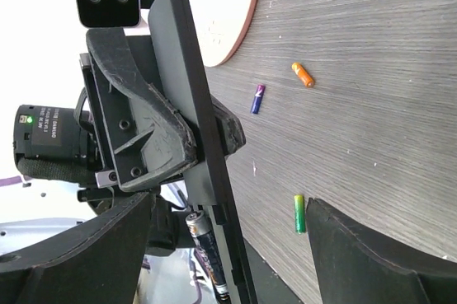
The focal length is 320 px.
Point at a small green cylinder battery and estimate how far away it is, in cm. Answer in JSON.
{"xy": [299, 198], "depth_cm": 36.8}
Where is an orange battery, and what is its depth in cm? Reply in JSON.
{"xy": [297, 68], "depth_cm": 38.9}
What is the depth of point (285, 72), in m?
0.42
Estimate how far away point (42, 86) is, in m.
0.64
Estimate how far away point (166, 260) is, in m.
0.73
